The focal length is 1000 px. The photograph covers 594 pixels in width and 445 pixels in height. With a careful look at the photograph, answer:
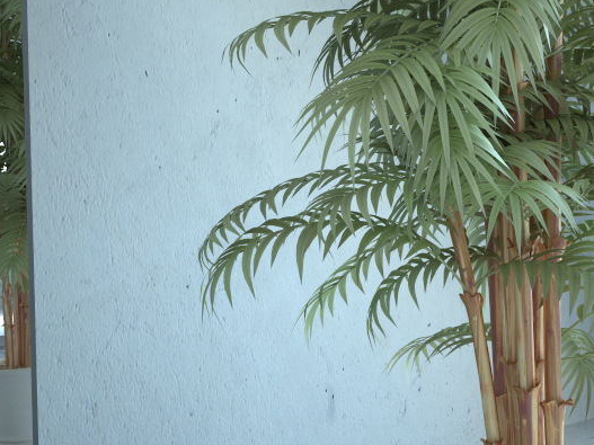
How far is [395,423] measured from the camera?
2.83 meters

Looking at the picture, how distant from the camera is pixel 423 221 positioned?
1.43 meters

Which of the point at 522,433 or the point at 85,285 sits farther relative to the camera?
the point at 85,285

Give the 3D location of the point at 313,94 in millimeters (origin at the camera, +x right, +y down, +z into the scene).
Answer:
(45, -344, 2655)

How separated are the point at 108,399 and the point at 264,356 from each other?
0.43 m

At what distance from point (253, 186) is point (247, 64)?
311 millimetres

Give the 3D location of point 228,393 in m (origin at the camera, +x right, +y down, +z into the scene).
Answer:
(-0.17, 0.42, 2.50)

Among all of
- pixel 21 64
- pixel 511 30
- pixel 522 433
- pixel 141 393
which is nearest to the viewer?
pixel 511 30

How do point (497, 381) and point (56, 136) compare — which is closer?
point (497, 381)

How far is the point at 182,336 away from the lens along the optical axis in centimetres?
242

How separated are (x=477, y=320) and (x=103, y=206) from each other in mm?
1049

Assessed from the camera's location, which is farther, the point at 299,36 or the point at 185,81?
the point at 299,36

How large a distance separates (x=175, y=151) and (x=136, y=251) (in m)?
0.26

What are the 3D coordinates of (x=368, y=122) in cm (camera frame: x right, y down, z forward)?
(8, -12, 115)

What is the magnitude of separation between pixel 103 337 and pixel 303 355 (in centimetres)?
58

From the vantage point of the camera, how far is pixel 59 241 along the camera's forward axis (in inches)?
88.1

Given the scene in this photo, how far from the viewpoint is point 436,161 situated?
117 centimetres

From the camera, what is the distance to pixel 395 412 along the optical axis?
111 inches

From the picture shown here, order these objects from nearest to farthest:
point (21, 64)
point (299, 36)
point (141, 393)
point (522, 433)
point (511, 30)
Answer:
point (511, 30) → point (522, 433) → point (21, 64) → point (141, 393) → point (299, 36)

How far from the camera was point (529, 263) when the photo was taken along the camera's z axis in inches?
56.4

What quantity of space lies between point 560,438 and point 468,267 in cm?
30

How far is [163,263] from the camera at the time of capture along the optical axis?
7.85 feet

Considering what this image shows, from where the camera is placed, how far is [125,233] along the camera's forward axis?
233cm
